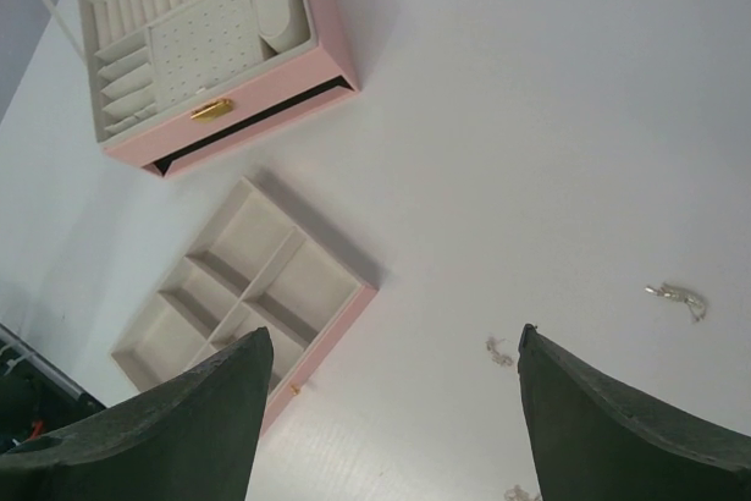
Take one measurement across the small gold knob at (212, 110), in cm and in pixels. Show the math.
Physical size ≈ 3.9 cm
Edges: (192, 119), (232, 102)
Apparent size = √((232 - 192)² + (119 - 102)²) = 43 px
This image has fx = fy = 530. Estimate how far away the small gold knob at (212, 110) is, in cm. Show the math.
Distance from the camera = focal length × physical size / apparent size = 530 × 3.9 / 43 = 48.1 cm
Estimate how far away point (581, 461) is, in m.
0.099
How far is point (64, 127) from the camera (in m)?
0.602
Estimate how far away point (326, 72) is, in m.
0.444
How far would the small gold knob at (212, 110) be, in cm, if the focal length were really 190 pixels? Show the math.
Distance from the camera = focal length × physical size / apparent size = 190 × 3.9 / 43 = 17.2 cm
